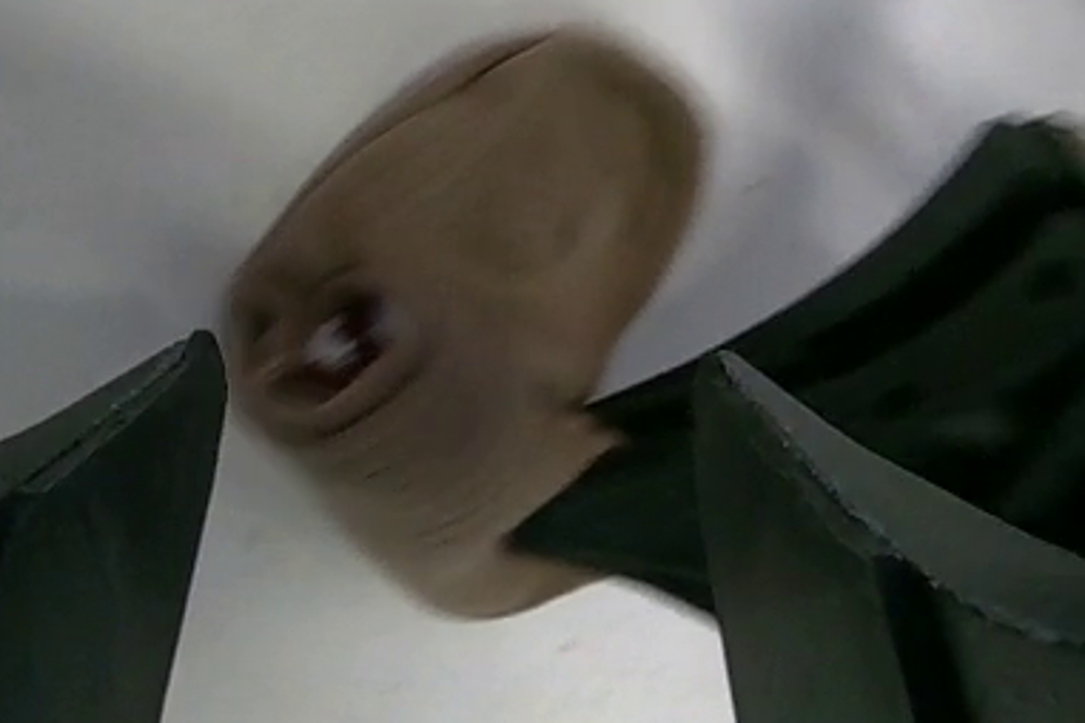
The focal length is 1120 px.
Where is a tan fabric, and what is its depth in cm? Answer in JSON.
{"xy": [437, 300], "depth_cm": 20.5}
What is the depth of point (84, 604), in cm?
10.1
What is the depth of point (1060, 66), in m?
0.347
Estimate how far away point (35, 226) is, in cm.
17.0
